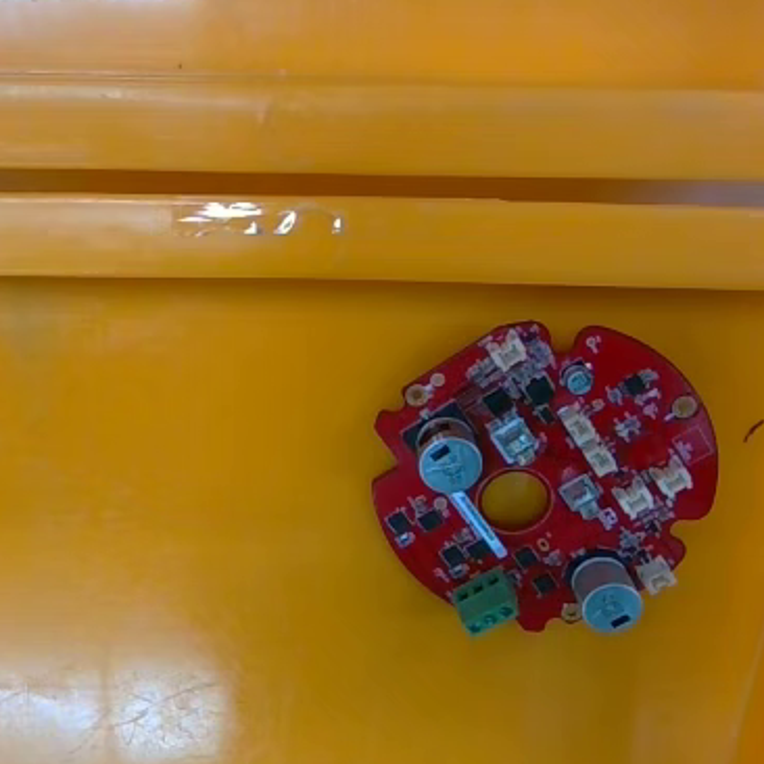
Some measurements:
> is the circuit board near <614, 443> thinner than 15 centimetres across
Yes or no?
Yes
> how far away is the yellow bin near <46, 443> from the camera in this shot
23.2 centimetres
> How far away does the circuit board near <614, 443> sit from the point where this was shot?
21.8 centimetres
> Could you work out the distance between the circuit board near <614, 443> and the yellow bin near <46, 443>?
15.5 centimetres
